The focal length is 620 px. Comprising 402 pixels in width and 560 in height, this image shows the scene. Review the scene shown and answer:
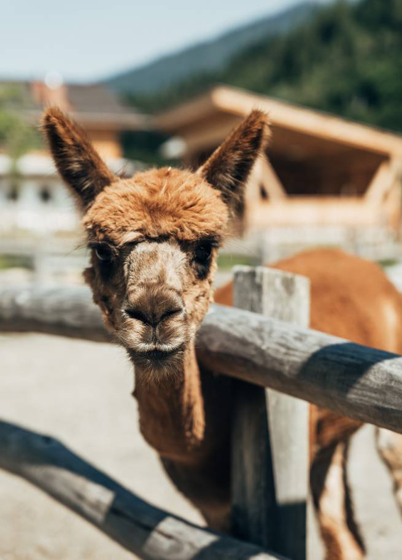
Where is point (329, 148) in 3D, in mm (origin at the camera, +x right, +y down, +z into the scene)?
(4398, -4492, 21281)

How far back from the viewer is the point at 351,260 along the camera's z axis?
4.04 m

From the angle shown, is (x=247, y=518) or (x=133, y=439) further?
(x=133, y=439)

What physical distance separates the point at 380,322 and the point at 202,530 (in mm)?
1676

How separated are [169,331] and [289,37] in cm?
6632

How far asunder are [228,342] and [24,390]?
5.41 m

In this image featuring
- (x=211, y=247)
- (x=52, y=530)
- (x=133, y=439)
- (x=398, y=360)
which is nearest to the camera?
(x=398, y=360)

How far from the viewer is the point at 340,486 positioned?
356 cm

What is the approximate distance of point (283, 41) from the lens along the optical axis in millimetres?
63531

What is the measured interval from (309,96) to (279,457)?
4412 centimetres

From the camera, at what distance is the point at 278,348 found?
231 centimetres

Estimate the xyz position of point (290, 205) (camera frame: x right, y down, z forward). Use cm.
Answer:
(278, -231, 1933)

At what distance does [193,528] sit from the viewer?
99.7 inches

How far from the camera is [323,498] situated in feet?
11.5

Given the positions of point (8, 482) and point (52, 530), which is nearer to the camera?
point (52, 530)

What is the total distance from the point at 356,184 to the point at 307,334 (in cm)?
2263

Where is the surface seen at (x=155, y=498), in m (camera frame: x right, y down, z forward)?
(-0.34, 1.62, 4.62)

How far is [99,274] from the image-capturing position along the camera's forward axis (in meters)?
2.39

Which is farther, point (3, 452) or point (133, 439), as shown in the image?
point (133, 439)

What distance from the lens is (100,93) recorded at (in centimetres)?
3962

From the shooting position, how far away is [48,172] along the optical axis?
2744 millimetres

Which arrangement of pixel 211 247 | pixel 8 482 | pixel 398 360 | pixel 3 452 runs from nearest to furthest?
pixel 398 360 → pixel 211 247 → pixel 3 452 → pixel 8 482

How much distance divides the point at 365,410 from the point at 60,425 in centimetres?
476
